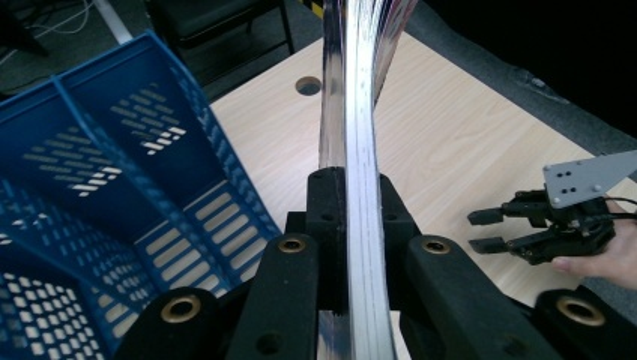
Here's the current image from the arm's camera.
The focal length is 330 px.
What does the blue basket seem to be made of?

It seems to be made of plastic.

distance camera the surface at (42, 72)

about 155.5 cm

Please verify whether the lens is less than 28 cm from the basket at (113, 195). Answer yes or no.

no

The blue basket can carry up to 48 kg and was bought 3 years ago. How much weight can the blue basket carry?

Up to 48 kg

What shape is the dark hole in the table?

Round

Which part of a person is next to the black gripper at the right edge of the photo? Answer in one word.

Hand

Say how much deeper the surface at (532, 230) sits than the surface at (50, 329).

about 13.4 cm

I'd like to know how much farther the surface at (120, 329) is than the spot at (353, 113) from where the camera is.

about 34.3 cm

